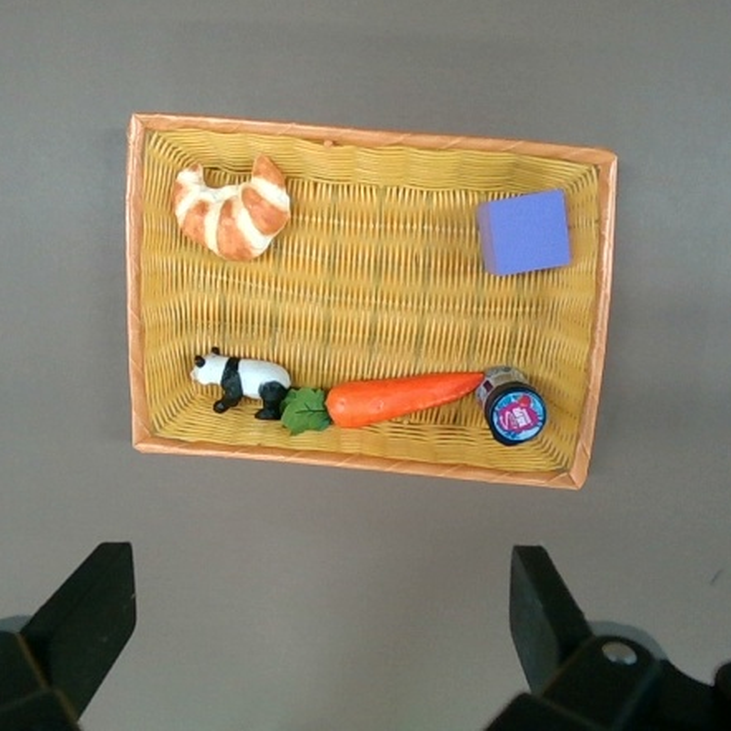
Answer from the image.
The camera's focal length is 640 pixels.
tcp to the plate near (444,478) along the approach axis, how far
This photo doesn't show any plate.
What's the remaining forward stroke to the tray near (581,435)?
about 37.0 centimeters
